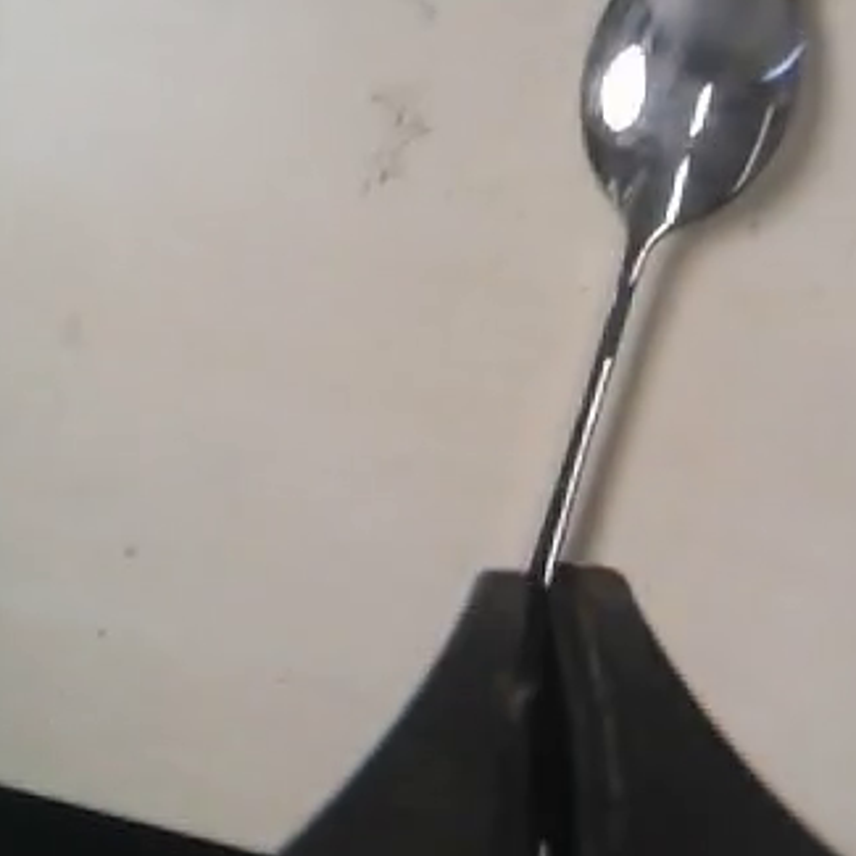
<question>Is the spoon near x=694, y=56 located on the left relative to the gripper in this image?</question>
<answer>no</answer>
